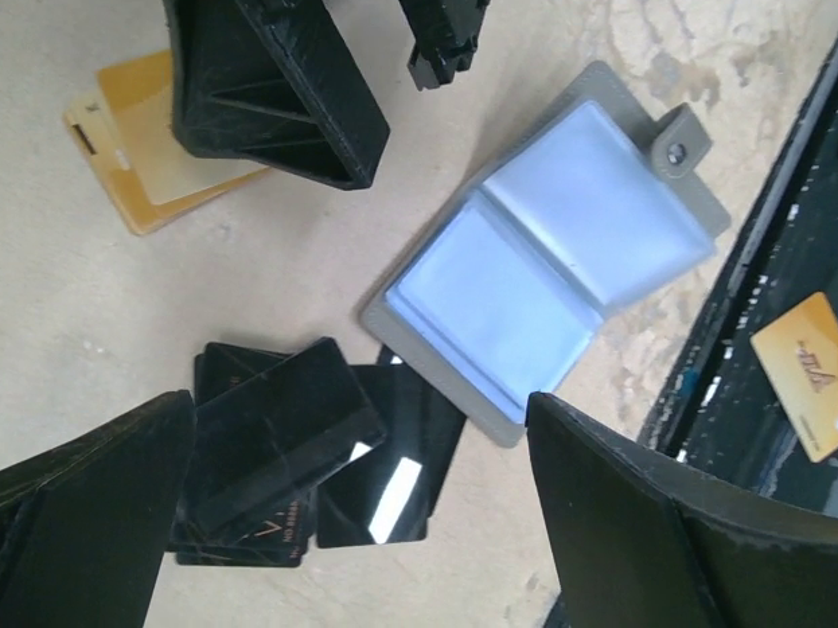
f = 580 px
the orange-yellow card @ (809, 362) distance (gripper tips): 31 centimetres.
